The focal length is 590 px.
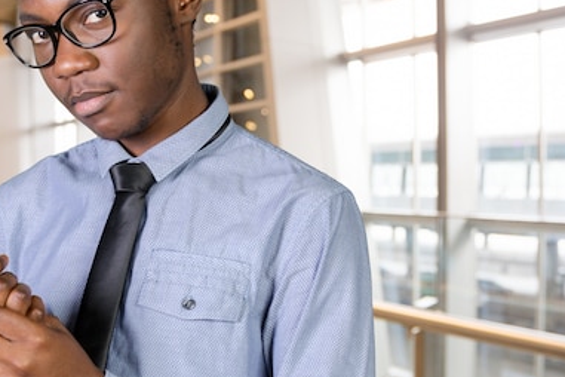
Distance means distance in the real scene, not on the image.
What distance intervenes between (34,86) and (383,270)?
20.3 feet

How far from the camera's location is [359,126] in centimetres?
731

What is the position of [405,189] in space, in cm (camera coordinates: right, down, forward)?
(163, 1, 770)

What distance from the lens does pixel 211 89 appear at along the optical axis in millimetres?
921

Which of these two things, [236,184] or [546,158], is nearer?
[236,184]

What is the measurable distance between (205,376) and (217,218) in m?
0.20

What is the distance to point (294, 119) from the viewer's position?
5.72 meters

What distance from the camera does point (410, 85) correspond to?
24.1 ft

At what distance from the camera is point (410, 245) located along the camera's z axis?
7.53 meters

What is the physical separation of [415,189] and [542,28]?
255 cm

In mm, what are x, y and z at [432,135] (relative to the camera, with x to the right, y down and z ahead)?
(1816, -637, 7021)

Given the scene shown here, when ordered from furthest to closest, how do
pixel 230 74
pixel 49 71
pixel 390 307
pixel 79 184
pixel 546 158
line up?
pixel 546 158
pixel 230 74
pixel 390 307
pixel 79 184
pixel 49 71

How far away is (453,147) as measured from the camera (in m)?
6.54

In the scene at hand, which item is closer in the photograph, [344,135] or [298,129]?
[298,129]

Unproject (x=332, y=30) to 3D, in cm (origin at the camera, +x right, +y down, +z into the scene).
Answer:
(60, -188, 694)

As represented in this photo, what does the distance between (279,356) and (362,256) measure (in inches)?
6.4

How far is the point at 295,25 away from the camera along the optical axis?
20.9ft

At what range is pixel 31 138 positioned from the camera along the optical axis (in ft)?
7.47

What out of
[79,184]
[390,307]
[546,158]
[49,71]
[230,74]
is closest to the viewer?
[49,71]

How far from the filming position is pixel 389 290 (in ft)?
25.8

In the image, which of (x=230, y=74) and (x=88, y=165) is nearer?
(x=88, y=165)

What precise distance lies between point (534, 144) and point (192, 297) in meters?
6.85

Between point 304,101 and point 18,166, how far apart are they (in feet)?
13.3
